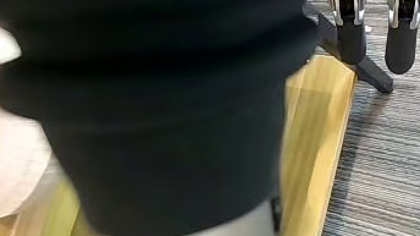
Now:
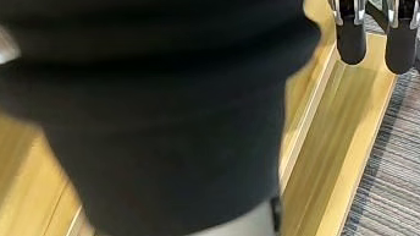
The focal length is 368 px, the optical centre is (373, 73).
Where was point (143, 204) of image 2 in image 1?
on the gripper
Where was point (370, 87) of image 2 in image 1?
[326, 110]
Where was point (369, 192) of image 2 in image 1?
[341, 216]
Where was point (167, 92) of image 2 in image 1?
on the gripper
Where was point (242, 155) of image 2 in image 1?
on the gripper
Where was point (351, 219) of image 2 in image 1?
out of view
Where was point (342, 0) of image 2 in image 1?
on the gripper
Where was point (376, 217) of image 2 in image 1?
out of view
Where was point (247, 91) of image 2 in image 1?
on the gripper
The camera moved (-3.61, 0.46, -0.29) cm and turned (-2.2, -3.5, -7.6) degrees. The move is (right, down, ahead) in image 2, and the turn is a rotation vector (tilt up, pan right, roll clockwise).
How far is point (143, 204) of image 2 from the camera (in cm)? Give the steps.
Same point in image 1: it moves with the camera, so can't triangulate
Estimated depth ~ 5.2 cm
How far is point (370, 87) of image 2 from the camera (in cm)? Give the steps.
Same point in image 1: (326, 110)
Lens distortion: small
Without the rotation = (326, 110) rotated by (2.2, 3.5, 7.6) degrees = (345, 91)
Shift in x = 345 - 370 = -25 px
Pixels from centre = 345 - 373 = -28 px
Depth = (focal length * move right - pixels from centre * move ahead) / shift = (368 * (-3.61) - (-28) * (-0.29)) / (-25) = (-1328.48 - 8.12) / (-25) = -1336.6 / (-25) = 53.5 cm
